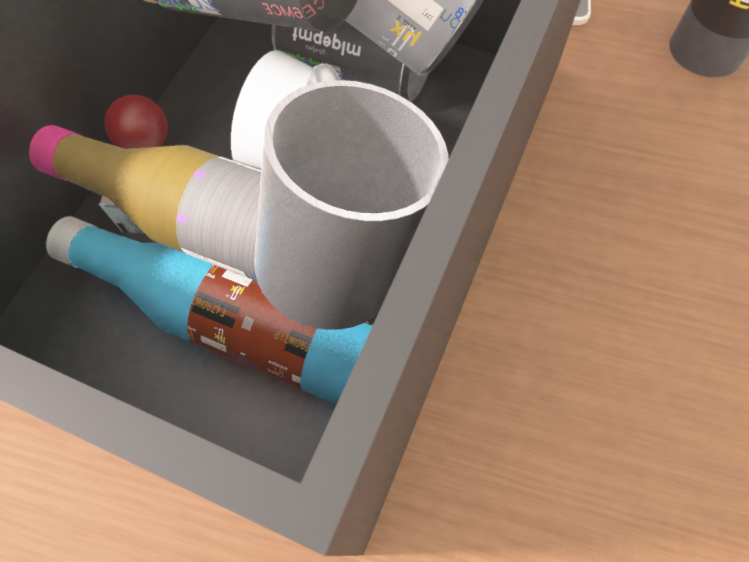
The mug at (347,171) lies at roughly 27.4 cm from the camera.
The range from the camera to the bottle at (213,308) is 34.4 cm.
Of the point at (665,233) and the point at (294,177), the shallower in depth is the point at (294,177).
